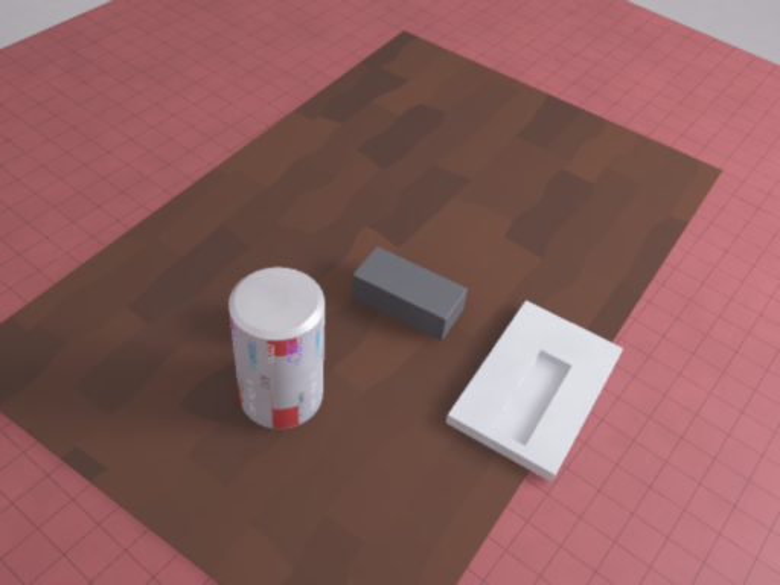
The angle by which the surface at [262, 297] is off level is 0 degrees.
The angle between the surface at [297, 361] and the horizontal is 90 degrees.
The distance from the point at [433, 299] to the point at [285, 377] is 170 millimetres.
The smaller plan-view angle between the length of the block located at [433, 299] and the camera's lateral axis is 30 degrees.
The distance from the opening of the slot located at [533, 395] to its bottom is 9 millimetres.
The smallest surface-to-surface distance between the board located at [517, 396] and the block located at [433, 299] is 43 millimetres.
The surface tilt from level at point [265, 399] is 90 degrees.
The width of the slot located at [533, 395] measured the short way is 30 millimetres.
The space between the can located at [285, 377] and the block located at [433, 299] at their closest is 88 millimetres.
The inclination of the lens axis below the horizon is 49 degrees.
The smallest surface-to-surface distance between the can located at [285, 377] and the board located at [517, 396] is 101 millimetres.
